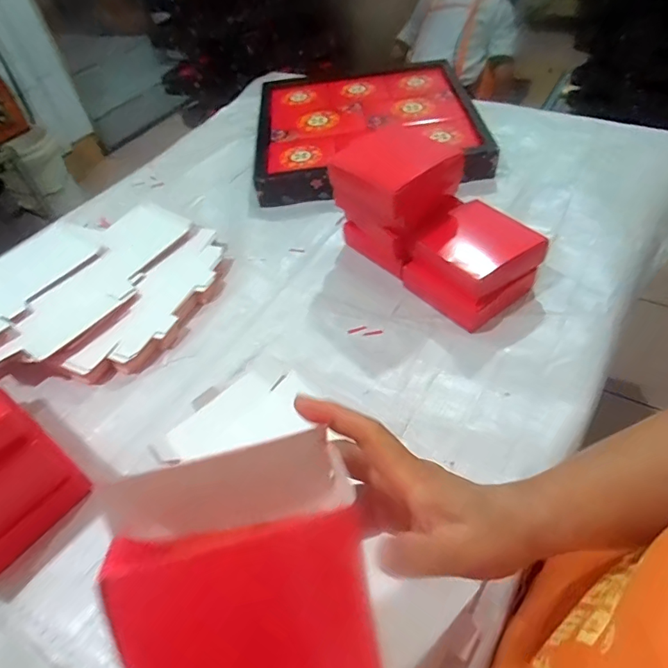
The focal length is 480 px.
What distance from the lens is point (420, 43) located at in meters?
1.71

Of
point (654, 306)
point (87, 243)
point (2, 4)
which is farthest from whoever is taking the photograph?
point (2, 4)

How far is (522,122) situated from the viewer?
909 mm

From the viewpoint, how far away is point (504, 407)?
55.4 centimetres

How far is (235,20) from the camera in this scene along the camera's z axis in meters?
1.20

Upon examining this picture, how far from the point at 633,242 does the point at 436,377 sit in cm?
38.8

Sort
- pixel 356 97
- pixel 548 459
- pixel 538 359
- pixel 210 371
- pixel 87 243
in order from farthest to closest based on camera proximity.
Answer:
pixel 356 97 → pixel 87 243 → pixel 210 371 → pixel 538 359 → pixel 548 459

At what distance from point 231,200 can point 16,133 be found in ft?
3.68

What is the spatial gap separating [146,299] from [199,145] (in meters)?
0.52

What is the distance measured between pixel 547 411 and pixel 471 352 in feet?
0.37

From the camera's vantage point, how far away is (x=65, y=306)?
2.267 ft

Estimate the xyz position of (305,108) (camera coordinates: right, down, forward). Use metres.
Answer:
(-0.059, -0.467, 0.995)

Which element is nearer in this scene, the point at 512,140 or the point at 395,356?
the point at 395,356

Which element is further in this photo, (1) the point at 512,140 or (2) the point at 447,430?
(1) the point at 512,140

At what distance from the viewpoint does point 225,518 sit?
0.891 ft

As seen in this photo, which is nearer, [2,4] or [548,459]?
[548,459]

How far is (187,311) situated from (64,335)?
165 mm

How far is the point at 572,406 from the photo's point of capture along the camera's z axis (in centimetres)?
54.7

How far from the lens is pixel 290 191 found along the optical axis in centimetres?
85.0

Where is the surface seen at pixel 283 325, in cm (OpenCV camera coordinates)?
(-7.1, -1.2, 67.4)

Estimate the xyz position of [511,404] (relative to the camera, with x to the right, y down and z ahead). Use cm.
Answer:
(20.6, 8.2, 55.4)

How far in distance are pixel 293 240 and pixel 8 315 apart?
428mm

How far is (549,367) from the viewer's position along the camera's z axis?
1.887 feet
